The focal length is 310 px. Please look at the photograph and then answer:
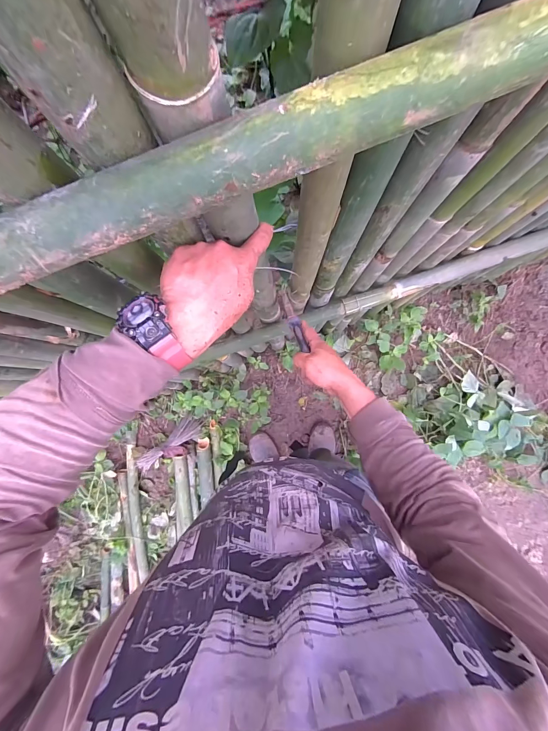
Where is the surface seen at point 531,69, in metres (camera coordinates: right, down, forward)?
(0.149, -0.172, 0.181)

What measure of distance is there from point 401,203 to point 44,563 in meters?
1.965

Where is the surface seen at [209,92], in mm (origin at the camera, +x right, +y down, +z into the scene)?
(-39, -164, 187)

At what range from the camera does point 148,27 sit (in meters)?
0.143

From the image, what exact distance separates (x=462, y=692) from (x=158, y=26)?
36.6 cm

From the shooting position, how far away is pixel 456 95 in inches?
7.18

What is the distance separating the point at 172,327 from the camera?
11.07 inches

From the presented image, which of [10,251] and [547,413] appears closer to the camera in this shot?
[10,251]

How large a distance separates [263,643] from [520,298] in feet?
4.665

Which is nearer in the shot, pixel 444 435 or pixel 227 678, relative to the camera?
pixel 227 678

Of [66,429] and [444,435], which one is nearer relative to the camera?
[66,429]

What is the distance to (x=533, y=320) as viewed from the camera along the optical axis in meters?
1.200

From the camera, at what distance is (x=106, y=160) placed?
19.9 centimetres

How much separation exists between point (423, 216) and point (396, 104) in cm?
31.5

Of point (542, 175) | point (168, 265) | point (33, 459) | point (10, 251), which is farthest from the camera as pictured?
point (542, 175)

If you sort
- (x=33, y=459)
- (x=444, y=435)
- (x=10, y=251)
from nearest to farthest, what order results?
1. (x=10, y=251)
2. (x=33, y=459)
3. (x=444, y=435)

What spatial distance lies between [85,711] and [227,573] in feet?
0.366

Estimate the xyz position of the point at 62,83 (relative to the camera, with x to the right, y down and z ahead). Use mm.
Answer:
(-102, -136, 150)

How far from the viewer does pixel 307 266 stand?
0.485 m

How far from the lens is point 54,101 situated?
0.158m

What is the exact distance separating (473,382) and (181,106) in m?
1.294

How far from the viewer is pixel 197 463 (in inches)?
52.73

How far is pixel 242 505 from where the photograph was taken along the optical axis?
1.147 feet
